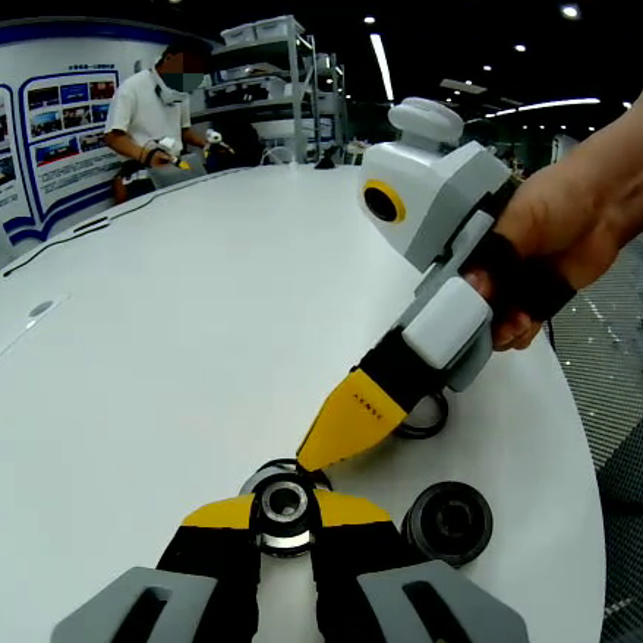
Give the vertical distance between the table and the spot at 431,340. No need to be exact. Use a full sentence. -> Relative to the table, the height of the spot at 431,340 is 0.08 m.
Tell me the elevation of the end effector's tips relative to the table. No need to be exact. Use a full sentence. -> The fingertips are 0.03 m off the table.
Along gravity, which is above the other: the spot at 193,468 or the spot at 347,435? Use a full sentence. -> The one that's higher is the spot at 347,435.
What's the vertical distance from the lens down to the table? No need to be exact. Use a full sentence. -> The camera is 0.15 m above the table.
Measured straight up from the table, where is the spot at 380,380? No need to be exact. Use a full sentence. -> Measured up from the table, the spot at 380,380 is at 0.06 m.
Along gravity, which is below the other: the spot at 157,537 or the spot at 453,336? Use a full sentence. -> Of the spot at 157,537 and the spot at 453,336, the spot at 157,537 is lower.
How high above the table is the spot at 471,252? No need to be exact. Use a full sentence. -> Relative to the table, the height of the spot at 471,252 is 0.11 m.
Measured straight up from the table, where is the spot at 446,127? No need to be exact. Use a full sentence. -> Relative to the table, the height of the spot at 446,127 is 0.16 m.
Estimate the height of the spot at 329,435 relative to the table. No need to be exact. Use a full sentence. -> Relative to the table, the height of the spot at 329,435 is 0.05 m.
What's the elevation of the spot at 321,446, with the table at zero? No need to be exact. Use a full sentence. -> Relative to the table, the height of the spot at 321,446 is 0.04 m.
